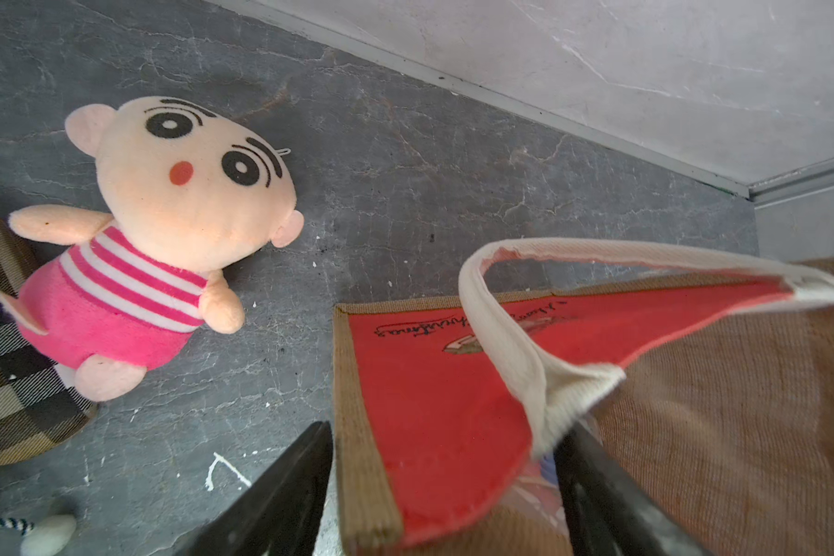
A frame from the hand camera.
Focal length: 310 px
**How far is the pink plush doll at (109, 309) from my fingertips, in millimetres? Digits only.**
221

